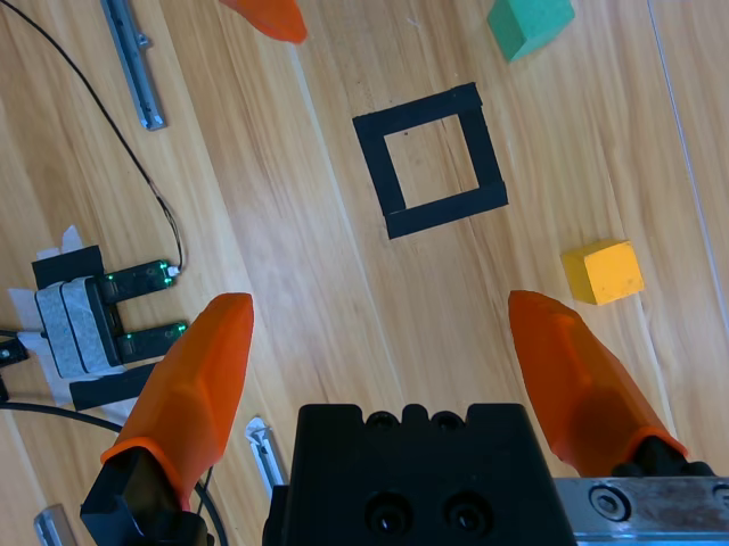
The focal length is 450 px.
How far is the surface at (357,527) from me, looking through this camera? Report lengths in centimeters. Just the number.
6.2

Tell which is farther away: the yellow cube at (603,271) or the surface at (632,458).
yellow cube at (603,271)

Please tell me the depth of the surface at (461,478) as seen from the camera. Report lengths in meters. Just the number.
0.069

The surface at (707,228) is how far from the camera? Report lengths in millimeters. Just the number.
373

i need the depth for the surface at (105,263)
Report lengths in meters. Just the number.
0.360

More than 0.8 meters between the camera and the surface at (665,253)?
no

